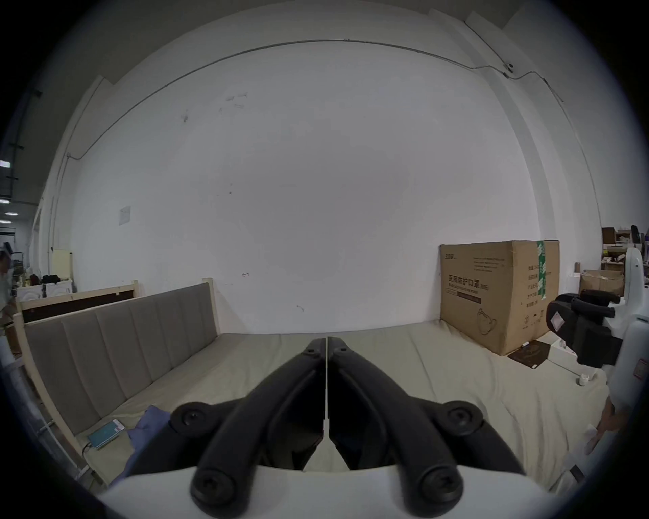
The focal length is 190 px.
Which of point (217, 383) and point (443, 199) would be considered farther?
point (443, 199)

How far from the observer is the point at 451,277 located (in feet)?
3.289

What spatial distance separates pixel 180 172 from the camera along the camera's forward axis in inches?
44.73

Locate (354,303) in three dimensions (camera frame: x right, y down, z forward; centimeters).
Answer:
(17.9, 26.2, 113.8)

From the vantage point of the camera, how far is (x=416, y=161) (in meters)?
1.109

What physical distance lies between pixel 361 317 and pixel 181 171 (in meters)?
1.726

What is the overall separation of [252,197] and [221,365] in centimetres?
98.0

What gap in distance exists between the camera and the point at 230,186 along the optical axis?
1.135 metres

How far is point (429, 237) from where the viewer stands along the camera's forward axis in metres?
1.125

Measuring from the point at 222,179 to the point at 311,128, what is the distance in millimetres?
710

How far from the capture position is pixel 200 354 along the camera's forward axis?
80.3 centimetres

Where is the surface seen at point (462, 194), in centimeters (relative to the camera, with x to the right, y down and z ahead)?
(98.8, -47.8, 110.2)

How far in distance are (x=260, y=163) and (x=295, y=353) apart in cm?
117.0

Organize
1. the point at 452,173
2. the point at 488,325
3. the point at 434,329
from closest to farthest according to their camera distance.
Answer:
1. the point at 488,325
2. the point at 434,329
3. the point at 452,173

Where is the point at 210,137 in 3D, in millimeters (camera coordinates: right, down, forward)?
(-896, -966, 1130)

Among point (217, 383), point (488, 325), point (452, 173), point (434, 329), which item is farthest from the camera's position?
point (452, 173)

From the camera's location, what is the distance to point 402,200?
1122mm

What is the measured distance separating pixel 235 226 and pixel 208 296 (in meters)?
0.479

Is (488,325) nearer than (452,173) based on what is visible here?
Yes

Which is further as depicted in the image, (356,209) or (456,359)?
(356,209)

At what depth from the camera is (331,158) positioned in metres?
1.124

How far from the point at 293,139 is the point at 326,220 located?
2.030 ft

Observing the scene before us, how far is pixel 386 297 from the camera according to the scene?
1.136m
